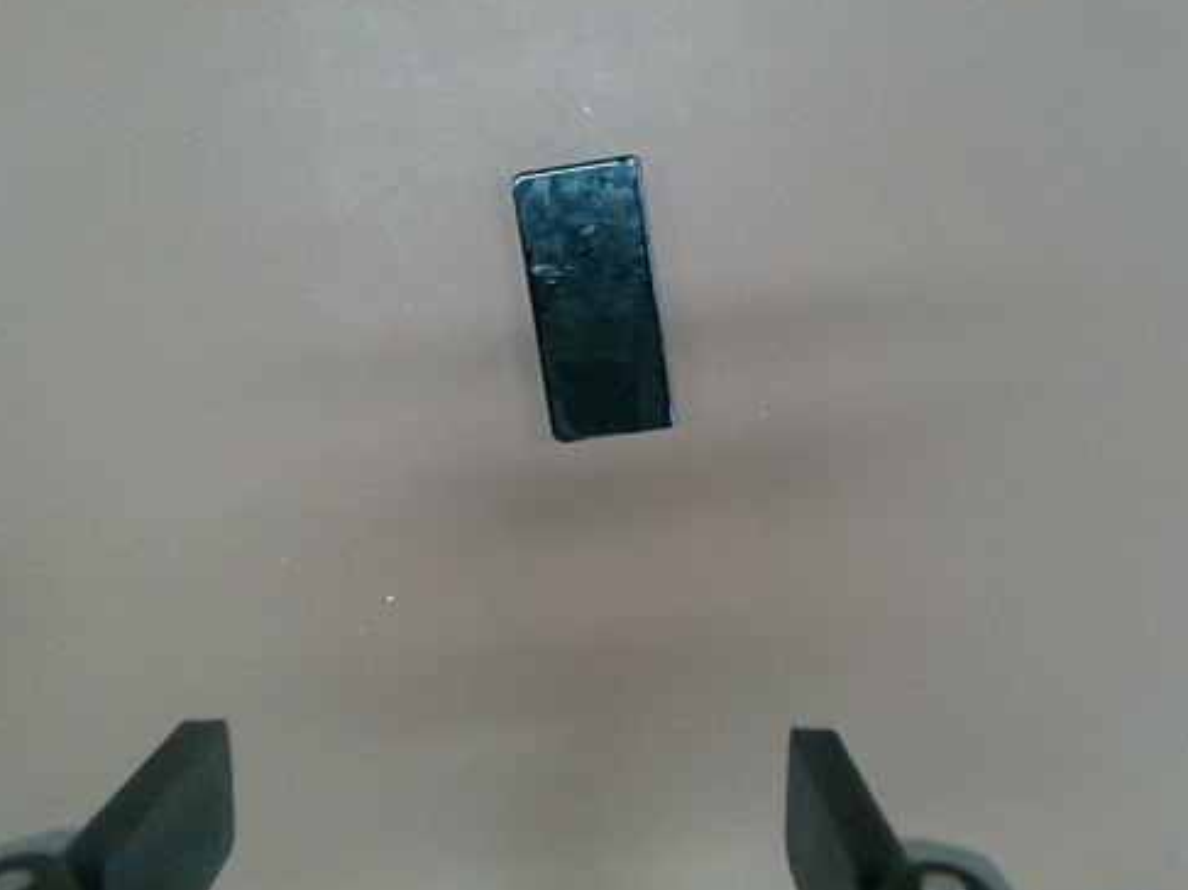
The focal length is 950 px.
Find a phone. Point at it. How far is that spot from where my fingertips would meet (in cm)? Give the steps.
Where the fingertips would meet: pixel (518, 749), depth ≈ 16.4 cm
Phone: pixel (578, 211), depth ≈ 53.1 cm
Forward = object depth - fingertip depth = 53.1 - 16.4 = 36.7 cm
Right of the fingertips ≈ 0.9 cm
Down from the fingertips ≈ -16.8 cm
Distance = √(forward² + right² + down²) = √(36.7² + 0.9² + (-16.8)²) = 40.4 cm
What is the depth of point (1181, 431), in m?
0.56
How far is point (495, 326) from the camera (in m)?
0.55
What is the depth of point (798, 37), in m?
0.51
